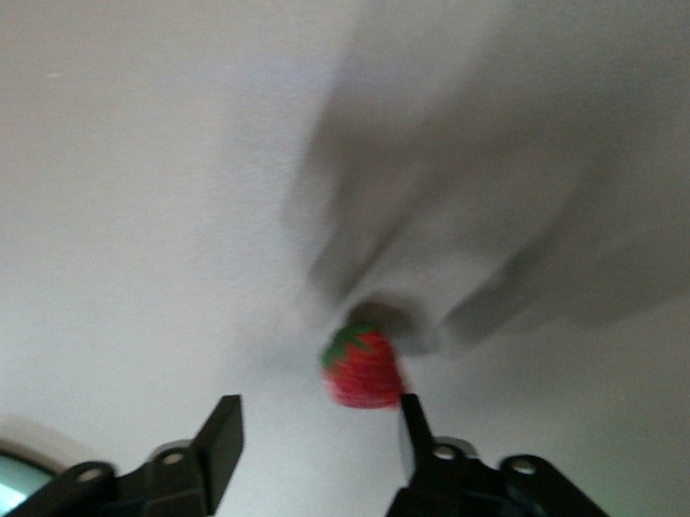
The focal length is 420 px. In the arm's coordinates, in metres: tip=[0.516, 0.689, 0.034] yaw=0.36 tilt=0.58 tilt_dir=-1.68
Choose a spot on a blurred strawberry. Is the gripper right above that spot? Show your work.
Blurred strawberry: at (366, 369)
Going straight down, the gripper lands at: (325, 397)
Offset right in the image ~ 0.016 m
Offset up in the image ~ 0.019 m
Image right, in the arm's axes = (cos(yaw), sin(yaw)) = (cos(0.36), sin(0.36)) = (0.936, 0.352)
Image up, in the arm's axes = (-sin(yaw), cos(yaw)) = (-0.352, 0.936)
Move = offset right * image right + offset up * image up = 0.016 * (0.936, 0.352) + 0.019 * (-0.352, 0.936) = (0.008, 0.023) m
New position = tip + move = (0.516, 0.689) + (0.008, 0.023) = (0.524, 0.712) m
Distance to move = sqrt(0.008**2 + 0.023**2) = 0.024 m
Lined up (within 0.02 m)? 0.024 >= 0.02, so no
